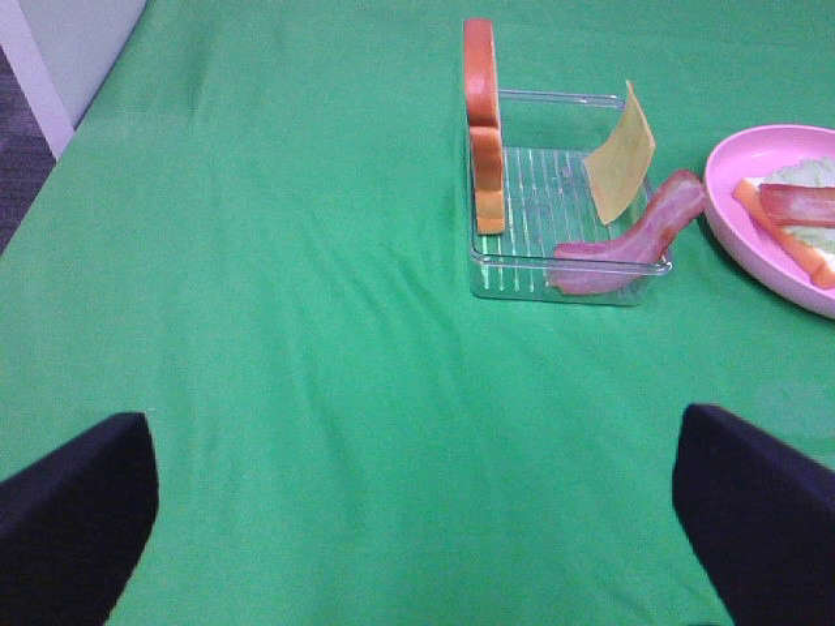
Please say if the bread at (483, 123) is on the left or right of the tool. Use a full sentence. In the photo, the bread at (483, 123) is found to the right of the gripper.
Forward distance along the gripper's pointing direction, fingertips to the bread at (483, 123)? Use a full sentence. The gripper's remaining advance to be level with the bread at (483, 123) is 33.4cm.
